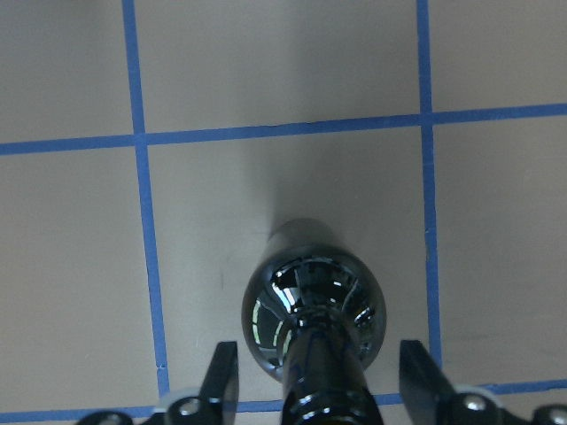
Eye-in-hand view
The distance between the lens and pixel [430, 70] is 340 millimeters.
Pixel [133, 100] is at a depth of 344 millimeters.
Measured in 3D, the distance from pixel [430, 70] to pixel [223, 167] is 190 millimeters.
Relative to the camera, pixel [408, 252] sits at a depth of 353 millimeters.
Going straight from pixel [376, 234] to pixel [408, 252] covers 33 millimeters.
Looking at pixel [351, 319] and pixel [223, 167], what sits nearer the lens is pixel [351, 319].
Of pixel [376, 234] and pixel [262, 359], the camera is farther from pixel [376, 234].
